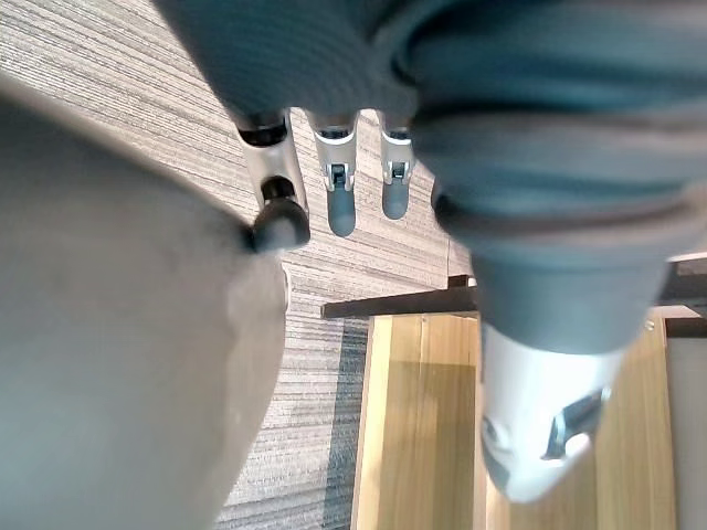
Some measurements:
Ranking the point at (261,186) and the point at (445,416) by distance from the camera, which comes out farther? point at (445,416)
Ranking the point at (161,470) and the point at (328,390) by distance from the camera, which comes out farther? point at (328,390)
Ranking the point at (230,511) and the point at (284,160) by distance from the camera, which comes out farther? point at (230,511)
Compute the depth of the point at (242,260) in camera coordinates. Answer in centimeters. A rough figure will do. 9
What is the true 3D distance from the point at (445,416) to the point at (261,186)? Answer in centimeters. A rough figure will do. 42
